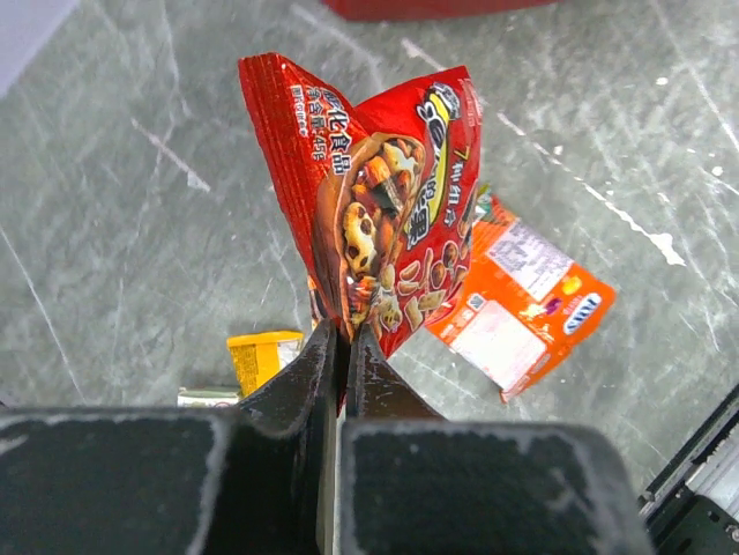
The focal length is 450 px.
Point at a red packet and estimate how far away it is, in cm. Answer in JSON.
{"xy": [375, 176], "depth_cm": 12.6}
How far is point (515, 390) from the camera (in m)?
0.382
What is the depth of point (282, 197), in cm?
12.3
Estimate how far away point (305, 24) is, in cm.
42.5
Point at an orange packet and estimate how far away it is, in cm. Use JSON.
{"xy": [529, 303], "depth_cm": 37.5}
